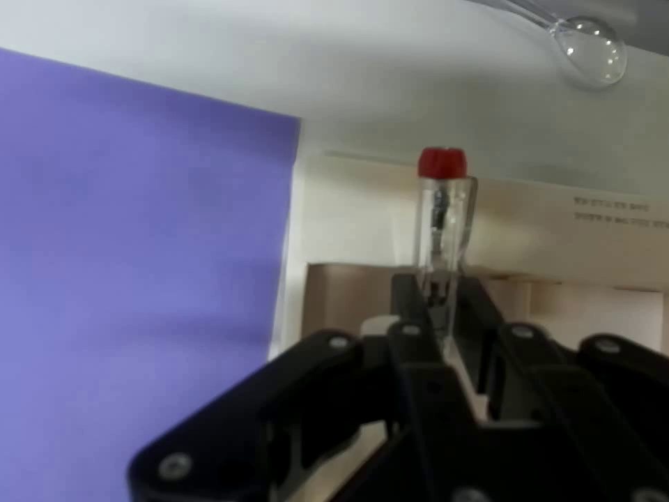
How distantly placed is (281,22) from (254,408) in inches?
6.22

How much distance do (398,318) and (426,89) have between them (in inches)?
4.43

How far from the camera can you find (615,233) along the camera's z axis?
19.6 cm

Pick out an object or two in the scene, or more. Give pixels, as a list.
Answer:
- clear handle [441, 215]

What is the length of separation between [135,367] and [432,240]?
114 mm

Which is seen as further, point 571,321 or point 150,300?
point 571,321

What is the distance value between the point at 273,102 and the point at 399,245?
0.245ft

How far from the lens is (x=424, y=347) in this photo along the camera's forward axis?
4.73 inches

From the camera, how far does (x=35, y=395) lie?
17.7 centimetres

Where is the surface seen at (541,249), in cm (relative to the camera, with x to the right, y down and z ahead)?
(7.8, -0.1, 19.0)

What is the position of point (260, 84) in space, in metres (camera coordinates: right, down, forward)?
(-0.028, -0.064, 0.198)

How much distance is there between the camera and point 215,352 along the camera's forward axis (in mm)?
190

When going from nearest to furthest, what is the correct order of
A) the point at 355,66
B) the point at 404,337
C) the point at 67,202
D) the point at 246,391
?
the point at 246,391 → the point at 404,337 → the point at 67,202 → the point at 355,66

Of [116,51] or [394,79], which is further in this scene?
[394,79]

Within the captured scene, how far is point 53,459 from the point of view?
0.178 meters

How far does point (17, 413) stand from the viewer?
0.176 m

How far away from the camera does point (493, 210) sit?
0.612 ft

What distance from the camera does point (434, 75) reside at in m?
0.214
